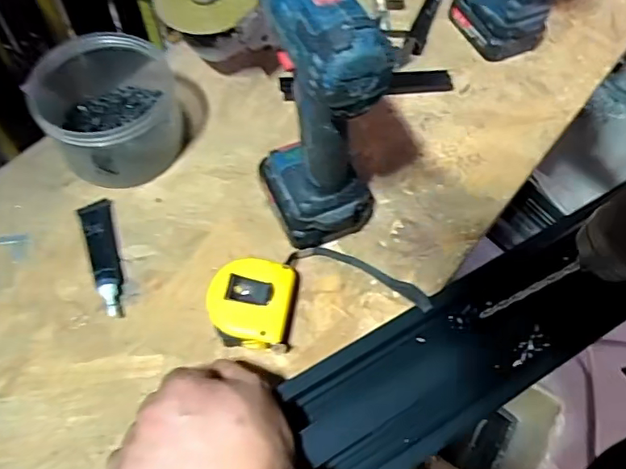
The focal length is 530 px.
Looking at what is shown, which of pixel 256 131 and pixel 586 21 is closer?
pixel 256 131

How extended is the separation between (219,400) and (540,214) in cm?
80.6

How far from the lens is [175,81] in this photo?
1.793 feet

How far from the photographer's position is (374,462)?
0.37 meters

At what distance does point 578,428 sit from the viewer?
1.16 m

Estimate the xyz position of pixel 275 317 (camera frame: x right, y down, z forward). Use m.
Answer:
(-0.028, 0.062, 0.398)

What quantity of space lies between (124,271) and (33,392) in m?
0.11

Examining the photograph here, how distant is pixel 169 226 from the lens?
0.46 metres

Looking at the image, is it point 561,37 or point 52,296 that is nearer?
point 52,296

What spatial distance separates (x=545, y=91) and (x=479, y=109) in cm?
8.1

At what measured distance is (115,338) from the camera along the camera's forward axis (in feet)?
1.35

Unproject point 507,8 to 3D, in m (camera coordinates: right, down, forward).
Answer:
(0.194, -0.226, 0.534)

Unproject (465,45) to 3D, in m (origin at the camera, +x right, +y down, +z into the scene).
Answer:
(0.169, -0.210, 0.592)

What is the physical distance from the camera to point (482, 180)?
1.641ft

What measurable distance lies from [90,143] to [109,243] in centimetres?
8.4

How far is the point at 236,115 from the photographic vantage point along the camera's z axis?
0.53 meters

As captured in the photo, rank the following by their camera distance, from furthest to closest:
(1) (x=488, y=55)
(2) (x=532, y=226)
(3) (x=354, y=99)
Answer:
(2) (x=532, y=226) → (1) (x=488, y=55) → (3) (x=354, y=99)

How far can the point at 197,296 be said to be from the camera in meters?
0.43

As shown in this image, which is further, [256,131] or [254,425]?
[256,131]

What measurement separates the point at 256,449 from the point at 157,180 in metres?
0.28

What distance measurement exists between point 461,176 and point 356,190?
132 millimetres

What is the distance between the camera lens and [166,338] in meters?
0.41

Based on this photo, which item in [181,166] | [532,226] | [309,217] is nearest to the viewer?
[309,217]
